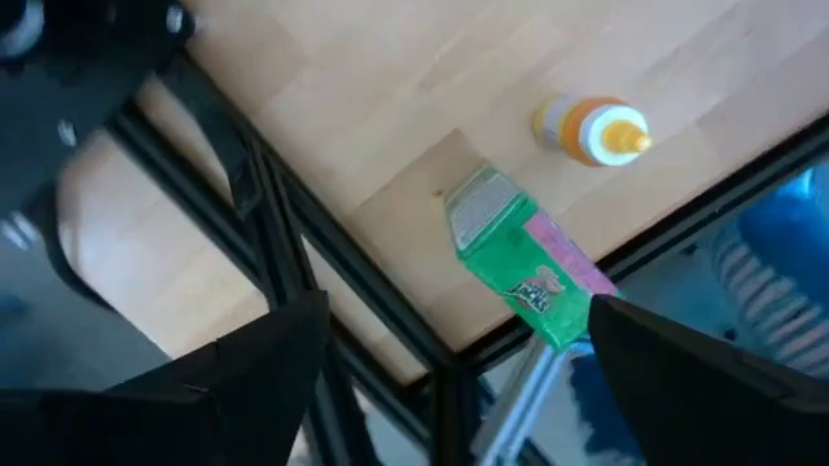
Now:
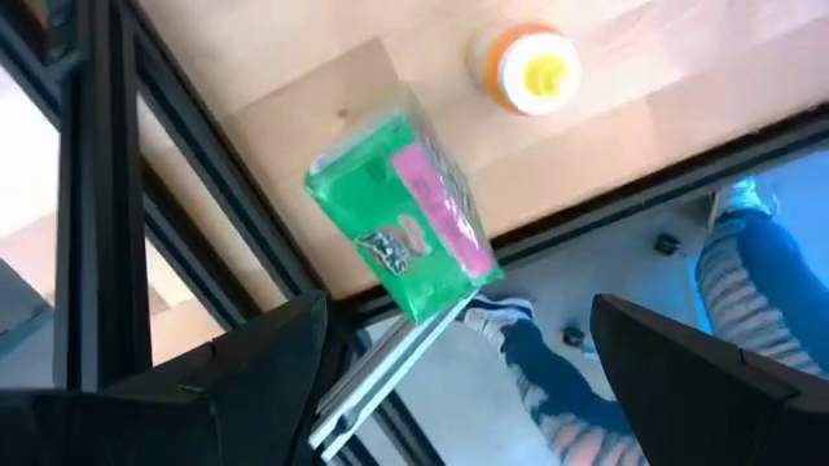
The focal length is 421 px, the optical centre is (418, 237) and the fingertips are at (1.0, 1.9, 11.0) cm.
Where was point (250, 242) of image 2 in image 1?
[383, 318]
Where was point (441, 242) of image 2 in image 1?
[572, 280]
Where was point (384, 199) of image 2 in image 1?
[523, 258]
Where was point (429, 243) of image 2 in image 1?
[562, 283]
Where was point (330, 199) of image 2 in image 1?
[481, 267]
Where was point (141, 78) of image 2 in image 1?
[291, 206]
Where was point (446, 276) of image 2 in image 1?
[579, 306]
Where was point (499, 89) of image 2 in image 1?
[582, 153]
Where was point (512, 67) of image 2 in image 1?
[592, 137]
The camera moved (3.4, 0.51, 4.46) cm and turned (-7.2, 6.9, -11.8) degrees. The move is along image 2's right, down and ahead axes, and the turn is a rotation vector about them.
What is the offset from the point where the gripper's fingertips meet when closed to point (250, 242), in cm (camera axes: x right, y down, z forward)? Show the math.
In image 1: (383, 318)
Lens distortion: small
With the camera's turn undone = (383, 318) rotated by (7.2, -6.9, 11.8) degrees = (322, 251)
Shift in x = 322 - 250 = 72 px
Pixels from centre = 322 - 418 = -96 px
Depth = (focal length * move right - pixels from centre * move ahead) / shift = (421 * 3.4 - (-96) * 4.46) / 72 = (1431.4 - (-428.16)) / 72 = 1859.56 / 72 = 25.8 cm
Right of the camera = (x - centre x) * depth / focal length = (250 - 418) * 25.8 / 421 = -10.3 cm
Down from the camera = (y - centre y) * depth / focal length = (242 - 237) * 25.8 / 421 = 0.3 cm
Offset = (right, down, depth) - fingertips = (-10.3, 0.3, 25.8) - (1.0, 1.9, 11.0) = (-11.3, -1.6, 14.8) cm
Between the fingers? no
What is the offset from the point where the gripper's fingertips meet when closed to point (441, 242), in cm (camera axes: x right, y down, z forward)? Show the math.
In image 1: (572, 280)
Lens distortion: small
With the camera's turn undone = (572, 280) rotated by (7.2, -6.9, 11.8) degrees = (510, 251)
Shift in x = 510 - 441 = 69 px
Pixels from centre = 510 - 418 = 92 px
Depth = (focal length * move right - pixels from centre * move ahead) / shift = (421 * 3.4 - 92 * 4.46) / 69 = (1431.4 - 410.32) / 69 = 1021.08 / 69 = 14.8 cm
Right of the camera = (x - centre x) * depth / focal length = (441 - 418) * 14.8 / 421 = 0.8 cm
Down from the camera = (y - centre y) * depth / focal length = (242 - 237) * 14.8 / 421 = 0.2 cm
Offset = (right, down, depth) - fingertips = (0.8, 0.2, 14.8) - (1.0, 1.9, 11.0) = (-0.2, -1.7, 3.8) cm
Between the fingers? no
